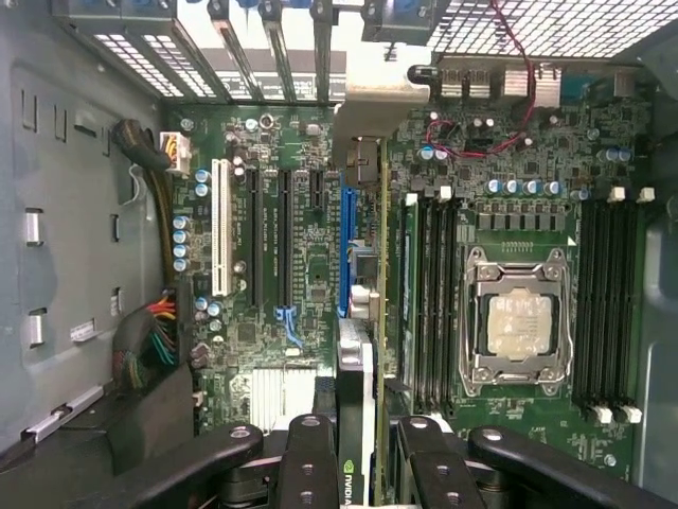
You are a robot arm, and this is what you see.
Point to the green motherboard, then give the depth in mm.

(238, 340), 279 mm

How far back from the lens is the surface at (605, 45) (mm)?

224 mm.

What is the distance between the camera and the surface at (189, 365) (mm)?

272 mm.

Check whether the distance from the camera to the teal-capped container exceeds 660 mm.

Not found.

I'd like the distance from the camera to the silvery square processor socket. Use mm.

278 mm.

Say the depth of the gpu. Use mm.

127 mm.

